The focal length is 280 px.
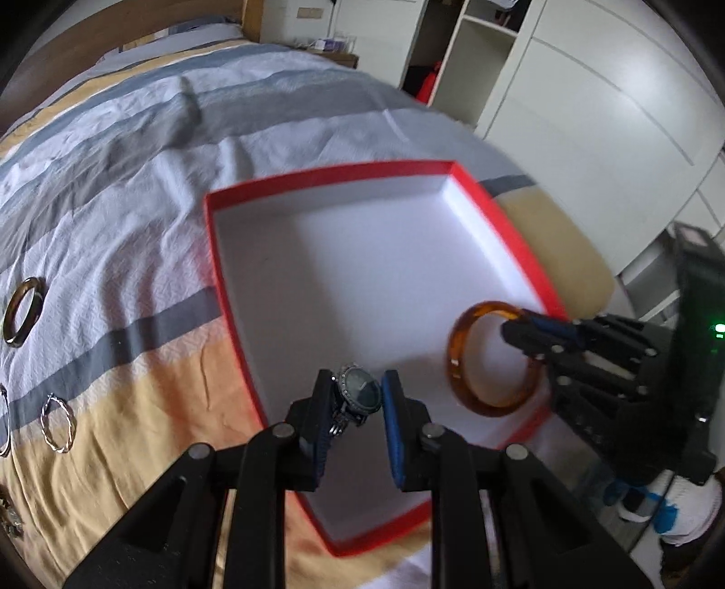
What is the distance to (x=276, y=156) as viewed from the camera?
0.230 metres

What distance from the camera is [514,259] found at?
193mm

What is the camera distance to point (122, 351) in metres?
0.122

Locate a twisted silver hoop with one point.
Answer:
[56, 422]

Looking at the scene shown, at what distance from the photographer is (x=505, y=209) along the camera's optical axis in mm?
253

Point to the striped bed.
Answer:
(136, 150)

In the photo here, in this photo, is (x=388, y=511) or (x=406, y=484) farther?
(x=388, y=511)

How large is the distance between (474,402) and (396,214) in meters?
0.152

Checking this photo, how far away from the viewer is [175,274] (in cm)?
15.6

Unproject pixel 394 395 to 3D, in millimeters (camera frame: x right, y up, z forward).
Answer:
(13, -33, 96)

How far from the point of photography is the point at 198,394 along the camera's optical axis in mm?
128

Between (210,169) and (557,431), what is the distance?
1.162 feet

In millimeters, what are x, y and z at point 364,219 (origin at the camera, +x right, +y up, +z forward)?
(5, 66, 206)

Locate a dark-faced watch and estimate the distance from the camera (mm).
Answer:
(360,394), 107 mm

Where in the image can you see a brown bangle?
(20, 313)

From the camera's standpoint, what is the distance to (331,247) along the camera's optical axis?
189 millimetres

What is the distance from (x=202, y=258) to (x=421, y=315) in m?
0.153

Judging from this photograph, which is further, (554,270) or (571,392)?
(554,270)

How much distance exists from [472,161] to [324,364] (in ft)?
0.988

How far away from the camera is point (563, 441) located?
14.4cm

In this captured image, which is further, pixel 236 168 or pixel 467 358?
pixel 236 168
